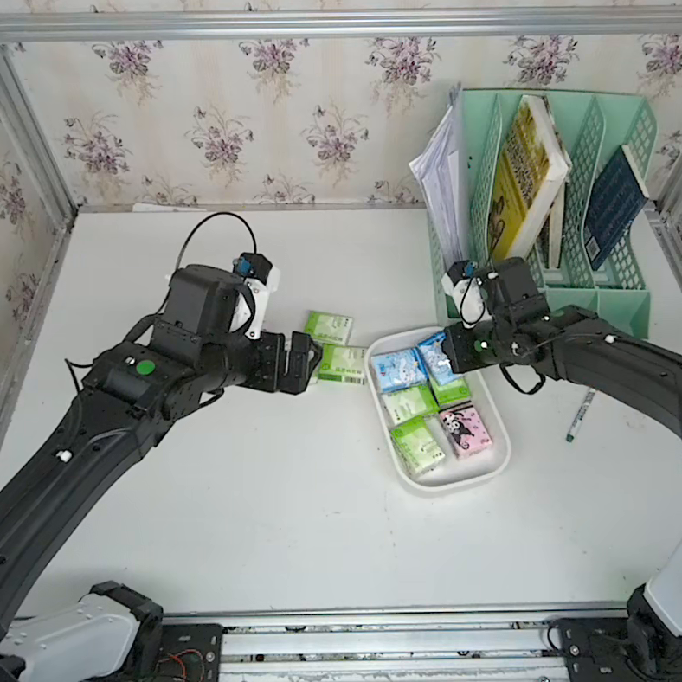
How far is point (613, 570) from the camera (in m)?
0.82
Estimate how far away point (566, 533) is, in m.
0.85
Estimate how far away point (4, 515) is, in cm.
43.9
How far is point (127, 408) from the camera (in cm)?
50.7
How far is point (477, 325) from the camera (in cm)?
84.4
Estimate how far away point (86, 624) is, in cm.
58.2
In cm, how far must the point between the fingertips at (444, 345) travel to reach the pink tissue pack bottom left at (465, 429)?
12.5
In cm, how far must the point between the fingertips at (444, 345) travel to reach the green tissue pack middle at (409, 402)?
9.9
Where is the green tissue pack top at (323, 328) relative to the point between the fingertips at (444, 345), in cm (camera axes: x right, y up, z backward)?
-18.5, 1.8, -7.7
